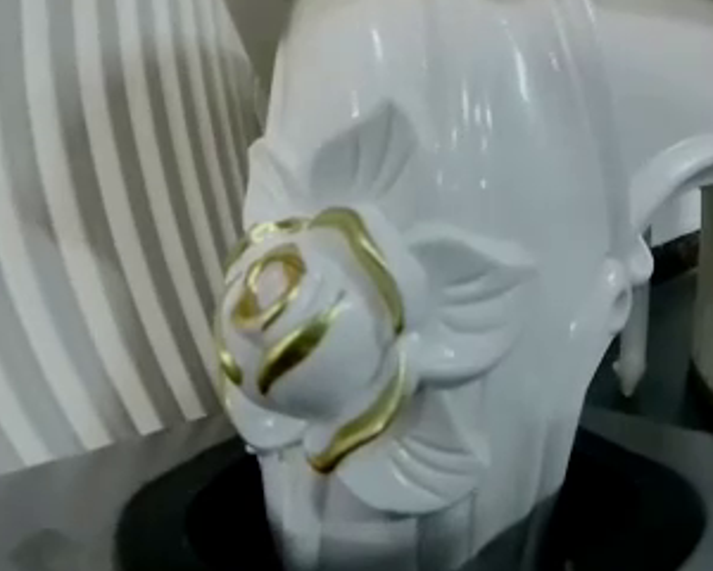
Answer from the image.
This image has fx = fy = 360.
[request] Compute the norm of the vector from pixel (219,472) to pixel (196,117). (in mm) Answer in JSON.
[reply] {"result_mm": 453}
[request] Where along the depth axis is pixel (231,44), counting from the camera, in mm? Answer in JSON.
[reply] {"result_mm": 397}
[request] Give me the depth of pixel (196,117). (in mm) Answer in JSON.
[reply] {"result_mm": 407}
[request] Depth estimate for pixel (219,472), please. (in mm) Answer in JSON.
[reply] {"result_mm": 67}
[request] What's the range from the camera to pixel (217,122), in mm? Answer in JSON.
[reply] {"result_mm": 418}
[request] Determine whether pixel (590,427) is positioned at a distance of less than 160 millimeters from the camera. Answer in JSON.
[reply] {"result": true}
